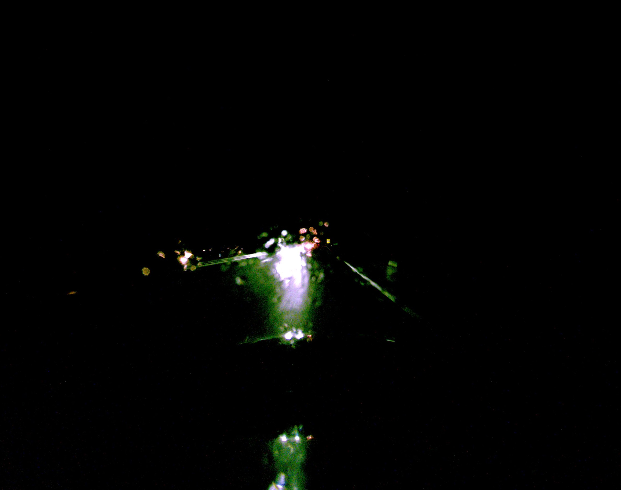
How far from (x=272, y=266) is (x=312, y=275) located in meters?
5.66

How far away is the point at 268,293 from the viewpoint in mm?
7339

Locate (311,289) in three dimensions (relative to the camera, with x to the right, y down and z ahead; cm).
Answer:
(-11, 152, 783)

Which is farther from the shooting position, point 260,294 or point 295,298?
point 260,294

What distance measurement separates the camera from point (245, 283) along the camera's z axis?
9.23m

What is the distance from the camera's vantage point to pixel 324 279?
9789 mm

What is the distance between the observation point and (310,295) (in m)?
6.91

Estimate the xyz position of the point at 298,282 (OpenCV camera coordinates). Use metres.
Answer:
(-0.66, 1.53, 9.25)

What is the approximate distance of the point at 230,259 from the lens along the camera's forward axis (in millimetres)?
15886

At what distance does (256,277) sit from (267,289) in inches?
130

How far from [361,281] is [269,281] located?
12.2 feet

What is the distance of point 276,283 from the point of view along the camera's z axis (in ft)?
30.2

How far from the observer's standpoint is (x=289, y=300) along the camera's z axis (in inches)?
258

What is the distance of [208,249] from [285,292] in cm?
669

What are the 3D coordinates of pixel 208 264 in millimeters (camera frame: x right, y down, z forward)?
(-5602, 1080, 12205)

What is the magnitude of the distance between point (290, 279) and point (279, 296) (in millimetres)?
3320

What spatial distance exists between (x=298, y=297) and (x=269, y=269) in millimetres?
8251

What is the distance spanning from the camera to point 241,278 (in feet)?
35.1

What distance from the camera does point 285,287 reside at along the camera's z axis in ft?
27.5
